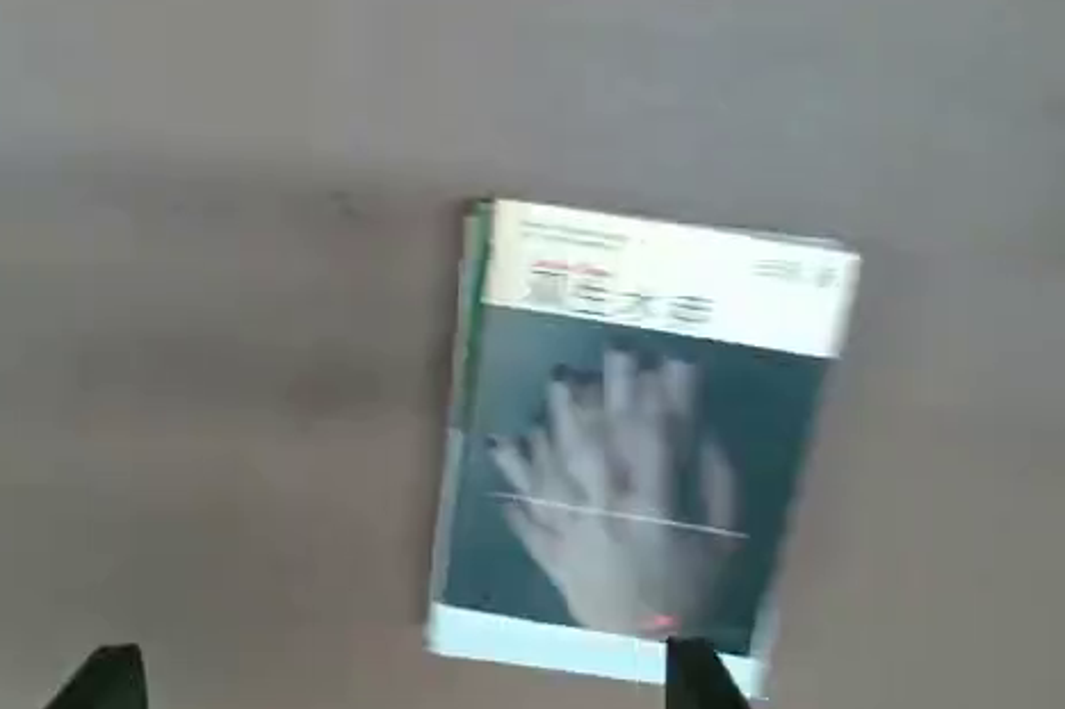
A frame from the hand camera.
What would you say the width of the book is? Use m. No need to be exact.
0.17 metres or so.
